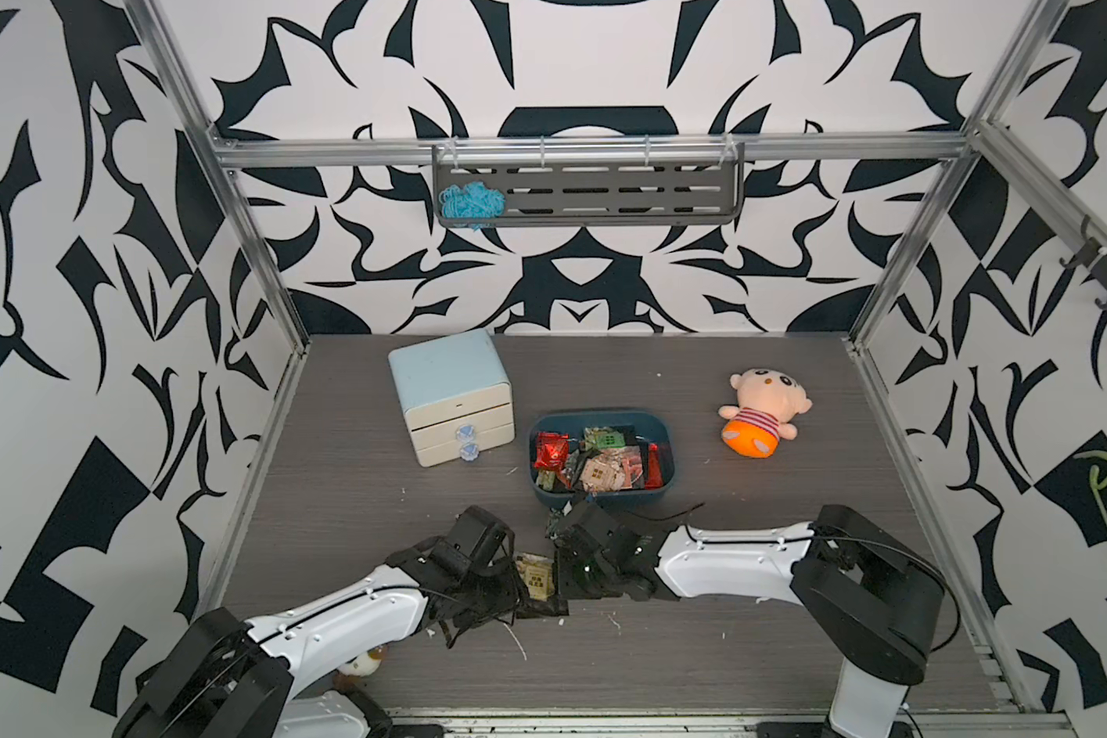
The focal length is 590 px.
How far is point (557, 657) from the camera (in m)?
0.838
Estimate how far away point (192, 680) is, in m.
0.434
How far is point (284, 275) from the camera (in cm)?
114.1
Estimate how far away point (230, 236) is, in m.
1.039
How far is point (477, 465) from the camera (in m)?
1.024
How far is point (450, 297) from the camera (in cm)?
119.4
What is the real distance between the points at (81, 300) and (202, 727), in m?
0.542
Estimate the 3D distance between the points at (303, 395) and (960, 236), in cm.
119.3
